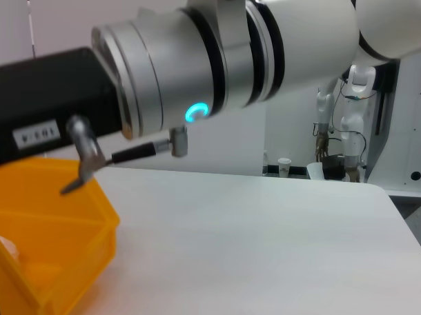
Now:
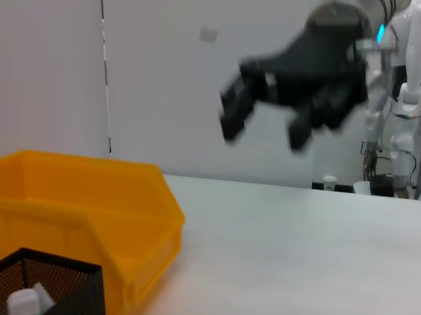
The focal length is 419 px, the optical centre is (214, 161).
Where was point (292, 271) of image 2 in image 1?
[240, 269]
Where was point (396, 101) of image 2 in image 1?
[346, 83]
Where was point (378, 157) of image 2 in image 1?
[330, 138]
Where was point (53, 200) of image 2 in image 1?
out of view
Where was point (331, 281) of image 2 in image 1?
[281, 278]
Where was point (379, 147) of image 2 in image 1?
[331, 129]
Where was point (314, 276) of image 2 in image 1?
[263, 274]
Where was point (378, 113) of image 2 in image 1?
[329, 95]
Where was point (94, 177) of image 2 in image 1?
[10, 176]
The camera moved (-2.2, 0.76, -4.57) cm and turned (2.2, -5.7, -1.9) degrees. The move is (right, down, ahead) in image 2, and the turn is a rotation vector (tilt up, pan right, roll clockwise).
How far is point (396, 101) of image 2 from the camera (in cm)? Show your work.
Match in image 1: (346, 83)
Lens distortion: small
With the camera's turn undone = (346, 83) rotated by (-2.2, 5.7, 1.9) degrees = (395, 102)
Shift in x = 395 − 396 = -1 px, too small to triangulate
Estimated depth ≈ 175.8 cm
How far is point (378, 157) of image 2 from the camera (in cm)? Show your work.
Match in image 1: (330, 138)
Lens distortion: small
With the camera's turn undone = (330, 138) rotated by (-2.2, 5.7, 1.9) degrees = (377, 158)
Shift in x = 377 − 378 = -1 px, too small to triangulate
Estimated depth ≈ 227.9 cm
